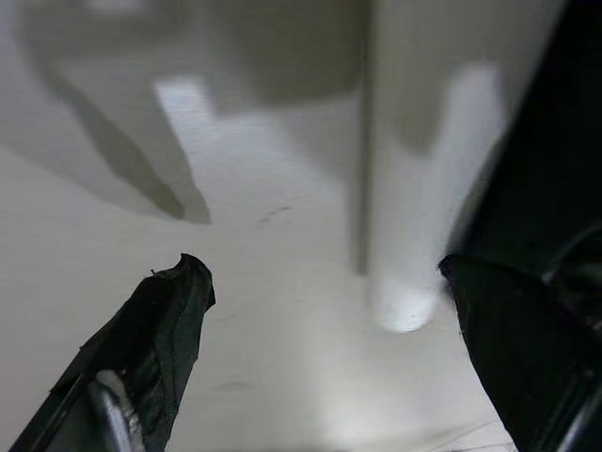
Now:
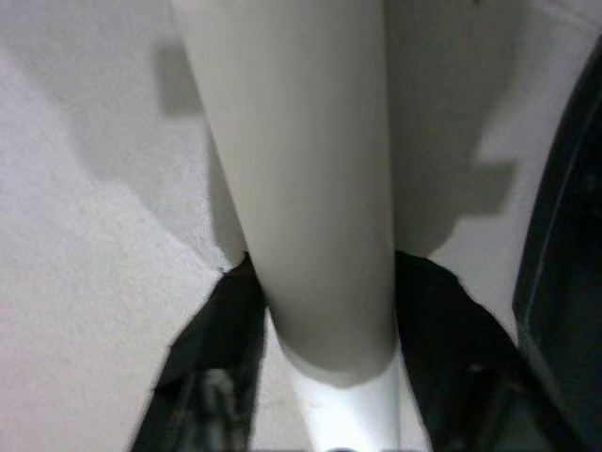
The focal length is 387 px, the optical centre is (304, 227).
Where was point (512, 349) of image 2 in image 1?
on the gripper
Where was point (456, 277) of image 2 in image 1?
on the gripper
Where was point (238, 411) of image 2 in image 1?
on the gripper
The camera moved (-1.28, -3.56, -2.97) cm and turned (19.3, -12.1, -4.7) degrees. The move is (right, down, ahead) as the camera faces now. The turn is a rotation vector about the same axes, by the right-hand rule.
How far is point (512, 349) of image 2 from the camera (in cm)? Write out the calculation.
Match in image 1: it moves with the camera, so can't triangulate
Depth: about 6.4 cm
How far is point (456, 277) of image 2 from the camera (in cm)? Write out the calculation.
Match in image 1: it moves with the camera, so can't triangulate
Depth: about 7.7 cm
